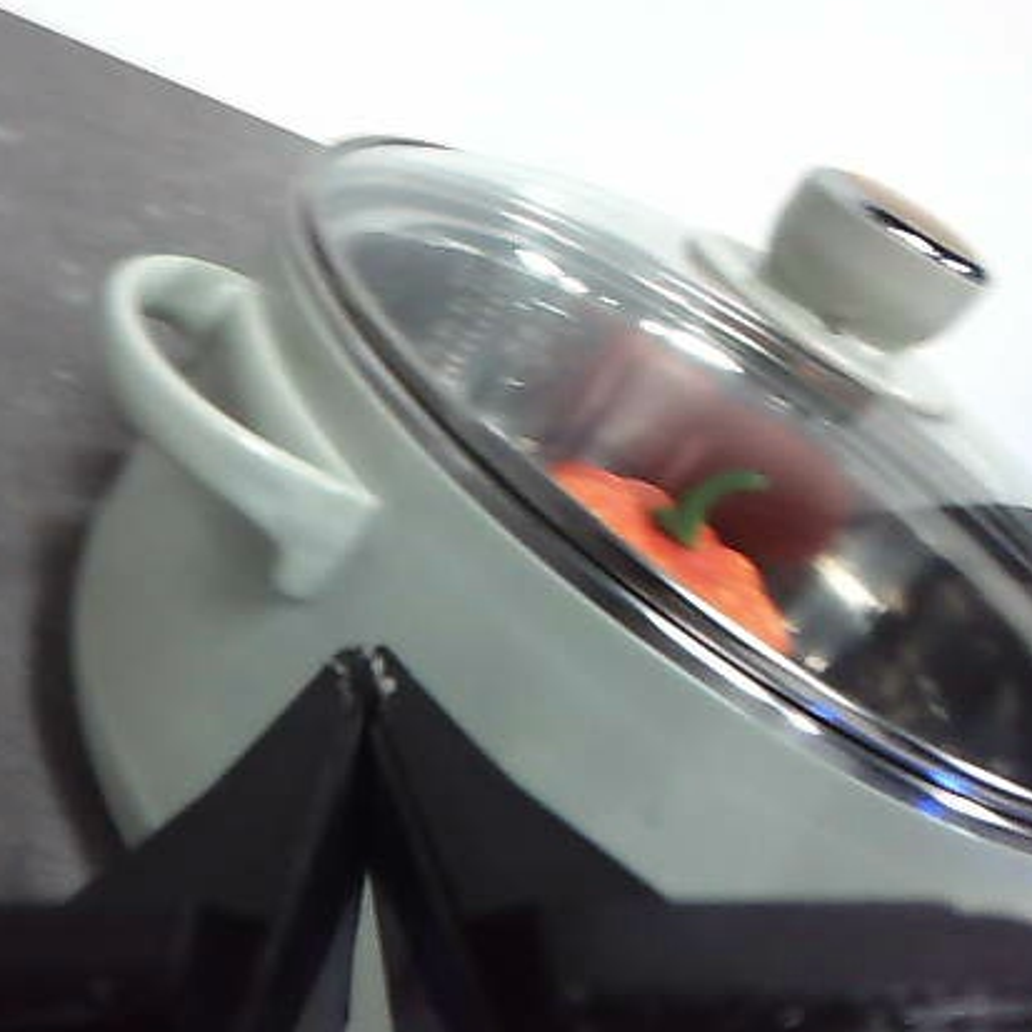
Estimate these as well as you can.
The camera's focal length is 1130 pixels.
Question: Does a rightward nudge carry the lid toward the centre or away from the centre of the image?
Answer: away from the centre

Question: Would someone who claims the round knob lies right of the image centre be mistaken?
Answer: no

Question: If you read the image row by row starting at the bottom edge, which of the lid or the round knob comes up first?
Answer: the lid

